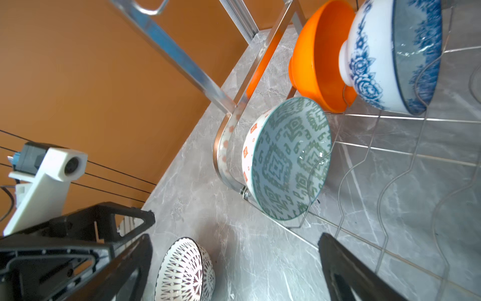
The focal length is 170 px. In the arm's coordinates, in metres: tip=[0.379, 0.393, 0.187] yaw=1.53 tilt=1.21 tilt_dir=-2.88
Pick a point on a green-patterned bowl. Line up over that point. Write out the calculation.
Green-patterned bowl: pixel (289, 158)
Where the gripper would land: (321, 261)
Error right in the image ~ 0.007 m (measured in the arm's xy plane; from this camera angle, the point appears left of the landing spot)
Error up in the image ~ 0.104 m
Image right, in the arm's axes = (cos(yaw), sin(yaw)) = (cos(1.53), sin(1.53)) = (0.041, 0.999)
Image up, in the arm's axes = (-sin(yaw), cos(yaw)) = (-0.999, 0.041)
Move = error right * image right + error up * image up = 0.007 * (0.041, 0.999) + 0.104 * (-0.999, 0.041) = (-0.104, 0.011) m
Goal = tip + move = (0.379, 0.393) + (-0.104, 0.011) = (0.275, 0.404) m
Length of the move = sqrt((-0.104)**2 + 0.011**2) = 0.105 m
Lined up already (within 0.02 m)? 0.105 >= 0.02, so no
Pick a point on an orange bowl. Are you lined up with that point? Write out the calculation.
Orange bowl: pixel (312, 57)
Where the gripper would land: (321, 261)
Error right in the image ~ 0.075 m (measured in the arm's xy plane; from this camera angle, the point appears left of the landing spot)
Error up in the image ~ 0.146 m
Image right, in the arm's axes = (cos(yaw), sin(yaw)) = (cos(1.53), sin(1.53)) = (0.041, 0.999)
Image up, in the arm's axes = (-sin(yaw), cos(yaw)) = (-0.999, 0.041)
Move = error right * image right + error up * image up = 0.075 * (0.041, 0.999) + 0.146 * (-0.999, 0.041) = (-0.143, 0.081) m
Goal = tip + move = (0.379, 0.393) + (-0.143, 0.081) = (0.236, 0.474) m
Length of the move = sqrt((-0.143)**2 + 0.081**2) = 0.164 m
Lined up (within 0.02 m)? 0.164 >= 0.02, so no
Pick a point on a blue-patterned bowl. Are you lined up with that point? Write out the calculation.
Blue-patterned bowl: pixel (385, 57)
Where the gripper would land: (321, 261)
Error right in the image ~ 0.115 m
Error up in the image ~ 0.106 m
Image right, in the arm's axes = (cos(yaw), sin(yaw)) = (cos(1.53), sin(1.53)) = (0.041, 0.999)
Image up, in the arm's axes = (-sin(yaw), cos(yaw)) = (-0.999, 0.041)
Move = error right * image right + error up * image up = 0.115 * (0.041, 0.999) + 0.106 * (-0.999, 0.041) = (-0.101, 0.119) m
Goal = tip + move = (0.379, 0.393) + (-0.101, 0.119) = (0.278, 0.512) m
Length of the move = sqrt((-0.101)**2 + 0.119**2) = 0.156 m
Lined up (within 0.02 m)? 0.156 >= 0.02, so no
